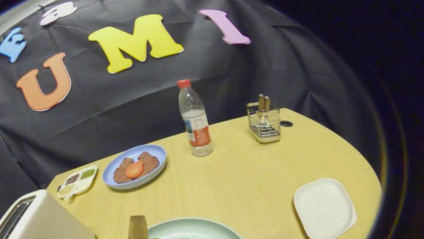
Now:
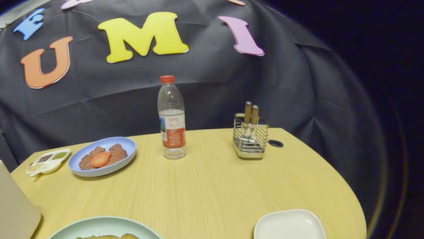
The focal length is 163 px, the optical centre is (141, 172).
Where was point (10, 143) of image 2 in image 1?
[28, 170]
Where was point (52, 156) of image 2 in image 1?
[80, 175]
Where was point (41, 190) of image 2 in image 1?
[82, 211]
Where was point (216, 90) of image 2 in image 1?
[218, 83]
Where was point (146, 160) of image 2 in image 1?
[178, 162]
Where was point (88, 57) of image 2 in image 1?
[88, 71]
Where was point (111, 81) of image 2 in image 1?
[117, 91]
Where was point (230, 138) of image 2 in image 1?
[246, 127]
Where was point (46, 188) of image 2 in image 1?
[87, 207]
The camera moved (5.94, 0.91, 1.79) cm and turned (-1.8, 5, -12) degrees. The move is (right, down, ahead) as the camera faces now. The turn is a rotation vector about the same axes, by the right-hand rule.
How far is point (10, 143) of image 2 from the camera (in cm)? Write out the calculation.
In image 1: (28, 170)
Lens distortion: too large to triangulate
Estimated depth ≈ 74.7 cm
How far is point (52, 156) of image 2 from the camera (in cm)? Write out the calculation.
In image 1: (80, 175)
Lens distortion: too large to triangulate
Estimated depth ≈ 57.0 cm
